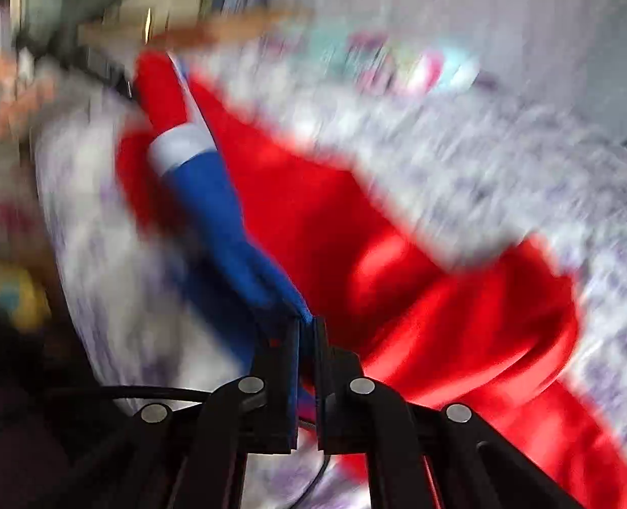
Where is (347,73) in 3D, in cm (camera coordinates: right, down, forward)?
(7.2, -37.1, 56.4)

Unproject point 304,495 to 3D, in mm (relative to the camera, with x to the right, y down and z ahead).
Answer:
(-3, 106, 108)

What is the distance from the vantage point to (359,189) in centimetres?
26.3

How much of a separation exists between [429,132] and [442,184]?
0.151 meters

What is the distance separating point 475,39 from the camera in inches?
25.71

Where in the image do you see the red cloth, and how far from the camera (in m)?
(430, 306), 0.176 m

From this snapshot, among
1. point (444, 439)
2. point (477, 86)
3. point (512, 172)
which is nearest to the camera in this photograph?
point (444, 439)

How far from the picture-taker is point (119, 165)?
0.241 meters

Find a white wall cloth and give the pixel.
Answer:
(506, 2)

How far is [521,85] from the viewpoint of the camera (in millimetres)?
636

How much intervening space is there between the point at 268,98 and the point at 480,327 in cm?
38.3

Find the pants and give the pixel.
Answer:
(252, 266)

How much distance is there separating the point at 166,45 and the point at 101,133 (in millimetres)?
580

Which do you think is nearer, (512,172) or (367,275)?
(367,275)

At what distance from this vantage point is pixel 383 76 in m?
0.527

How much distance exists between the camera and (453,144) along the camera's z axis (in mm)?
412

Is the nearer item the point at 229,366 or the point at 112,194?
the point at 229,366

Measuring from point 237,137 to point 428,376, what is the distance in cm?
26.4

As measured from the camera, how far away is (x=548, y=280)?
0.612 feet

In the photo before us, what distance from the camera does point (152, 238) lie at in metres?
0.198
